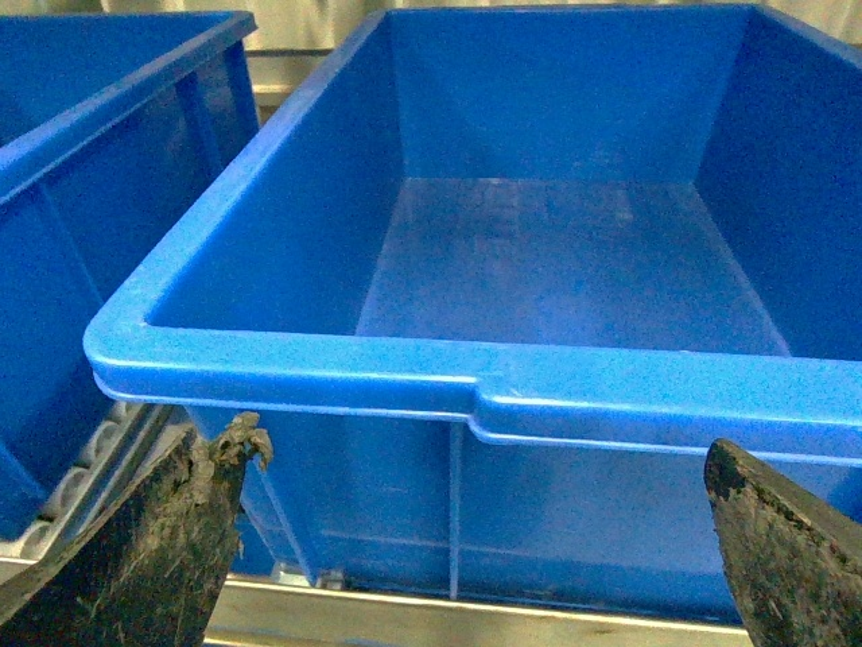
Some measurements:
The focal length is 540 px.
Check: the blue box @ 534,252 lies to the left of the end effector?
no
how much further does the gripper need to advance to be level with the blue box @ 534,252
Something like 15.0in.
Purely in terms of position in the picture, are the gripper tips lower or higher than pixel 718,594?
The gripper tips are higher in the picture.
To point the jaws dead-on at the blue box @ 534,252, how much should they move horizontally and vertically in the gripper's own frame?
Shift 3.3in to the right and 4.5in down.
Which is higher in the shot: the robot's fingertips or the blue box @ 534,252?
In the shot, the blue box @ 534,252 appears higher than the robot's fingertips.
